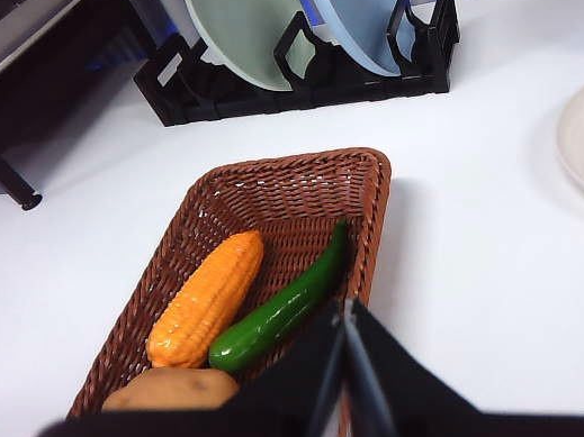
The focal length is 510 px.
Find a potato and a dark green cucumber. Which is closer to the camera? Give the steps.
Potato: at (164, 388), depth ≈ 32.4 cm
Dark green cucumber: at (267, 324), depth ≈ 36.9 cm
Comparison: 32.4 < 36.9
Answer: potato
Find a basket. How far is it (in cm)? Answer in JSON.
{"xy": [293, 199], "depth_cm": 47.6}
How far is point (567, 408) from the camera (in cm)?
31.1
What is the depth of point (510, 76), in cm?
56.1
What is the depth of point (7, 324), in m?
0.53
